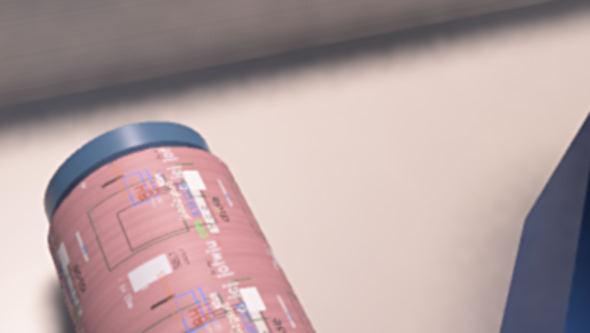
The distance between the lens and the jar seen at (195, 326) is 289 millimetres.
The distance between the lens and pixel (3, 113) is 436 millimetres.
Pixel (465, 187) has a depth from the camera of 462 millimetres.
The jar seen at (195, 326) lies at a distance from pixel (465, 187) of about 216 millimetres.
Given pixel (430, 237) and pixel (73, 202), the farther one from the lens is pixel (430, 237).
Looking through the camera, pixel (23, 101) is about 442 millimetres away.
